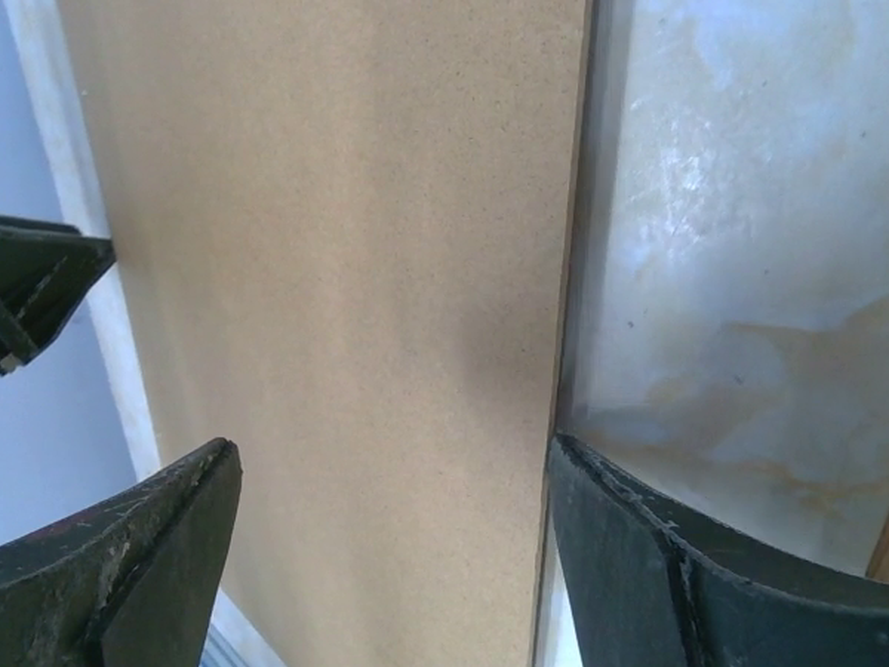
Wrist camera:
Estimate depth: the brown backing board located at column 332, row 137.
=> 181 millimetres
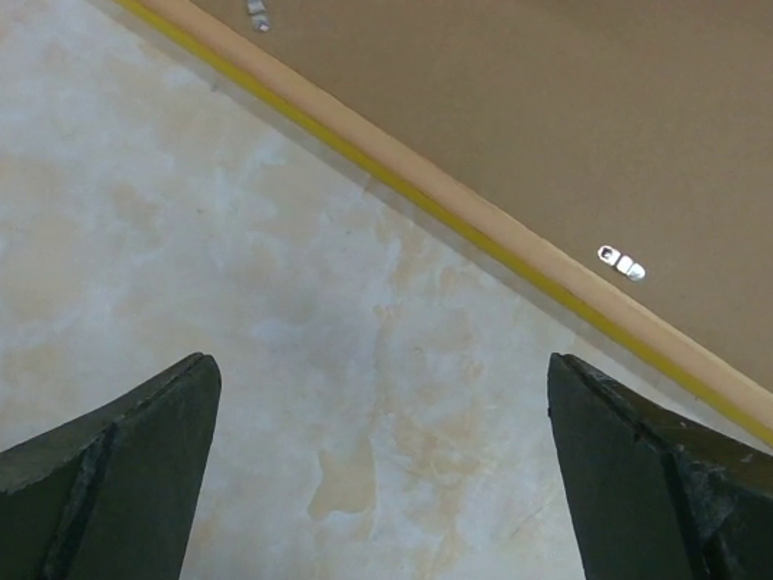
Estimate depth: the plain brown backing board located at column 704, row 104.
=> 313 millimetres
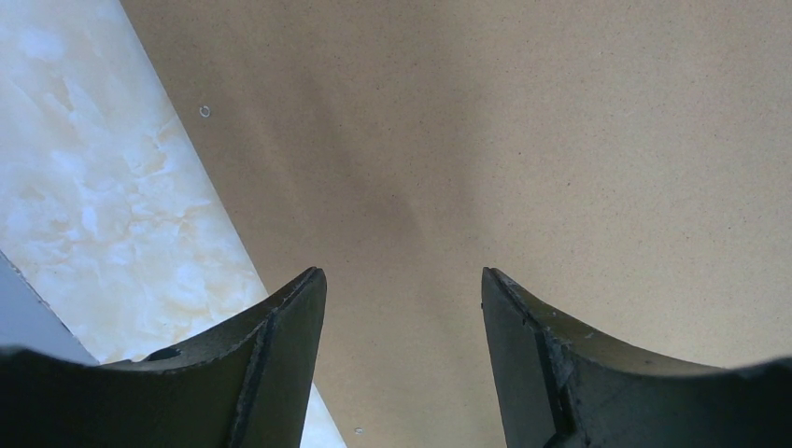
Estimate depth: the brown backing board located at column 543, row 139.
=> 179 millimetres
